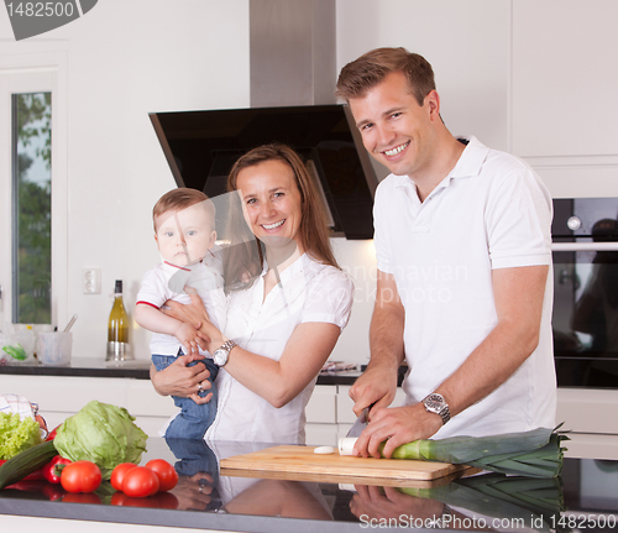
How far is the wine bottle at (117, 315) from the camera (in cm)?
290.8
